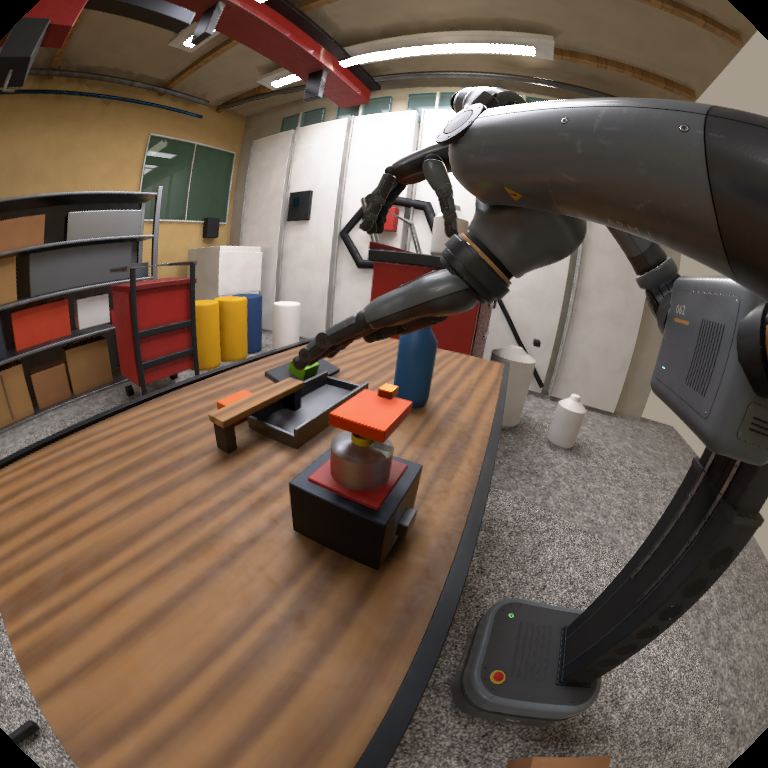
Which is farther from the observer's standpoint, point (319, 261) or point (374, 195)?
point (319, 261)

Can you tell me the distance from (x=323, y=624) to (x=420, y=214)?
3.840 metres

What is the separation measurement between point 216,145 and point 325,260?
3.181 metres

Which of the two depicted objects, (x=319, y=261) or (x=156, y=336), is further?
(x=319, y=261)

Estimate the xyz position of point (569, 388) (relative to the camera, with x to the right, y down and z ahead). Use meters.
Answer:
(2.178, 0.053, 3.201)

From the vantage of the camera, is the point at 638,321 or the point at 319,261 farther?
the point at 319,261

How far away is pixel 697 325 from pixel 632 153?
465 millimetres

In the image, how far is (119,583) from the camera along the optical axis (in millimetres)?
223

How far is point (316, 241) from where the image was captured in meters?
3.964

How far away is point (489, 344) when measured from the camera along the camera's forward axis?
3.468 metres

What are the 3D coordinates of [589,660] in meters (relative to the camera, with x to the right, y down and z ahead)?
(0.537, 0.723, 0.448)

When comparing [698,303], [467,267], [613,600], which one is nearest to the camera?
[467,267]

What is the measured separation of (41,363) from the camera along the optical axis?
5.766 ft

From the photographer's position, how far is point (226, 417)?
499 millimetres

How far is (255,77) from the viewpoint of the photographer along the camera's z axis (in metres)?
2.601

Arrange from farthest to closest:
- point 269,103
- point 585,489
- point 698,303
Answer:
point 269,103 → point 585,489 → point 698,303

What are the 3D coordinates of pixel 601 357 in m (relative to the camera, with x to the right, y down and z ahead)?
(2.483, -0.303, 2.937)

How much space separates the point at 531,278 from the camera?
303.9cm

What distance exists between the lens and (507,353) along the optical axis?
2.409 metres

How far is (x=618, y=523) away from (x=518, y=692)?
1.464 meters

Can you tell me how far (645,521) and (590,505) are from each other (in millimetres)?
469

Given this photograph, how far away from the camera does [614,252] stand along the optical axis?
2.529 metres

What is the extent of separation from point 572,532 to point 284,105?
6.568 meters
